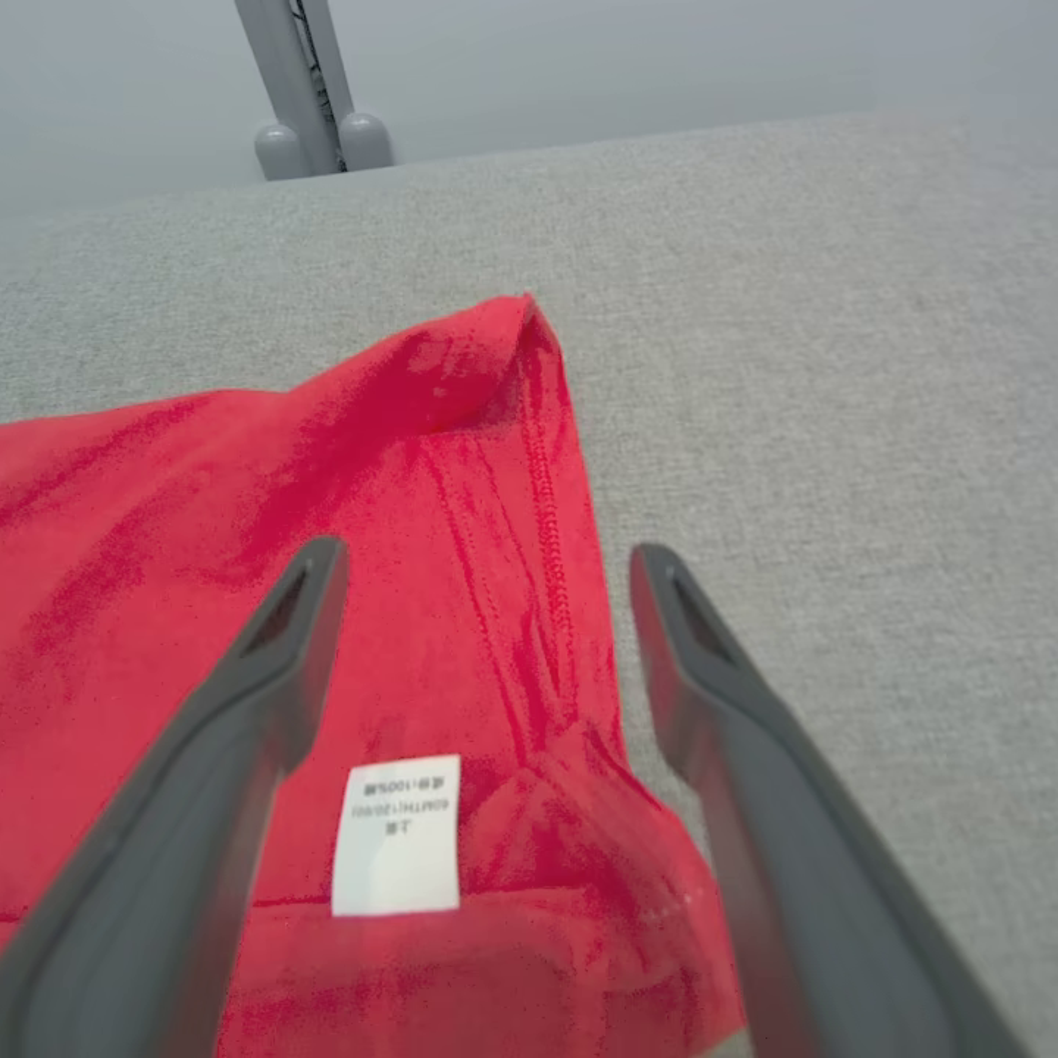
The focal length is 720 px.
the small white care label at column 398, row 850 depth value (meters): 0.147
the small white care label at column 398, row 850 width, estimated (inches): 1.0
